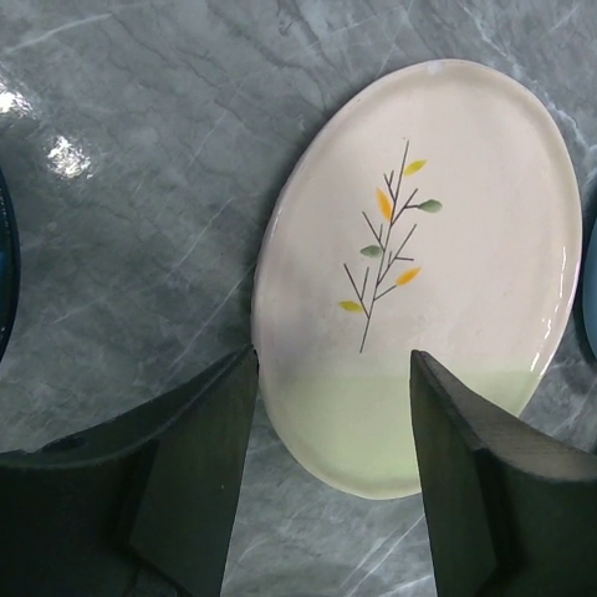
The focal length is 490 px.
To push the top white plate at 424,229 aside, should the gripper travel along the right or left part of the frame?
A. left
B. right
B.
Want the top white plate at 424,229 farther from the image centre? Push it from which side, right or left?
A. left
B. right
A.
